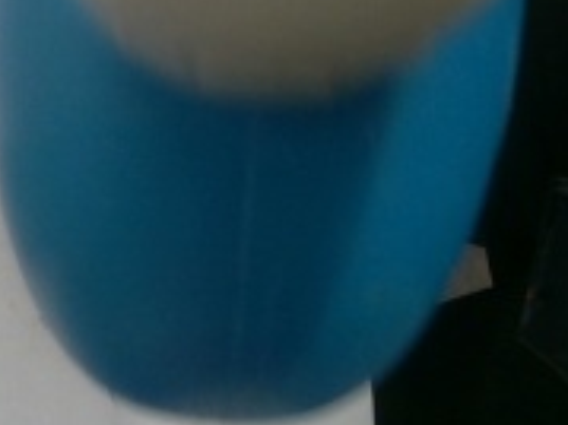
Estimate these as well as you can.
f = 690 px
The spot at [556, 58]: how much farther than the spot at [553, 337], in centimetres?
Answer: 37.9
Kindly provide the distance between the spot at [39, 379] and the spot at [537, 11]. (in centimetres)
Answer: 38.7
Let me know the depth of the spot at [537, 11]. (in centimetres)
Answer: 48.1
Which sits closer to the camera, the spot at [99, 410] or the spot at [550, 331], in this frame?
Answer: spot at [550, 331]
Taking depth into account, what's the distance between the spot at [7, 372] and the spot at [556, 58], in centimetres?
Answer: 38.8
